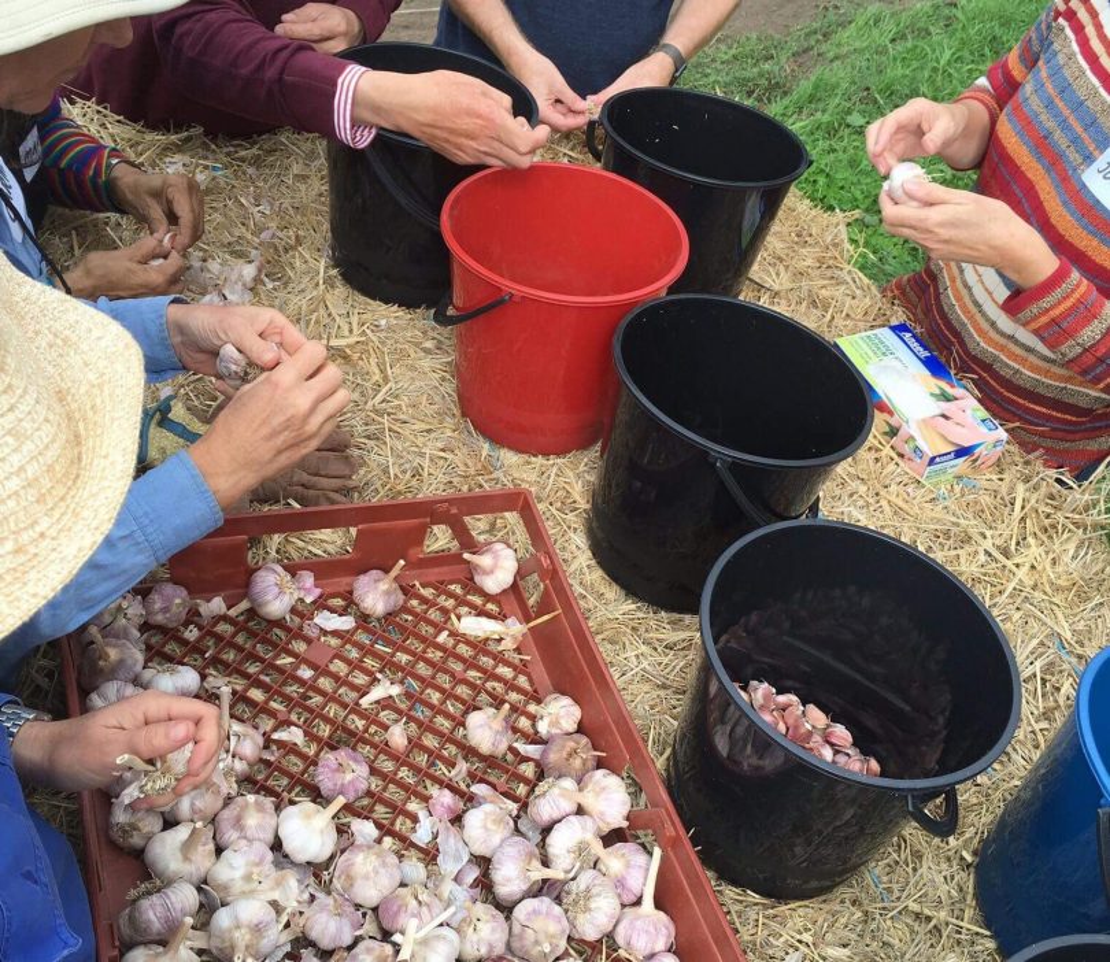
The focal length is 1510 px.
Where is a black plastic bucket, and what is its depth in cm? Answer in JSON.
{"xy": [851, 672], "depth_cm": 137.7}
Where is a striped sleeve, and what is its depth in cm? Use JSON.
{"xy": [76, 163], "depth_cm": 165.3}
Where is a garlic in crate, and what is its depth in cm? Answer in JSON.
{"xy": [156, 911], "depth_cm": 114.9}
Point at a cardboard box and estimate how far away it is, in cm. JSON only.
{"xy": [922, 406], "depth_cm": 164.5}
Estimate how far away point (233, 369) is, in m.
1.351
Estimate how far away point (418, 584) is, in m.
1.446
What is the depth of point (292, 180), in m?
1.859
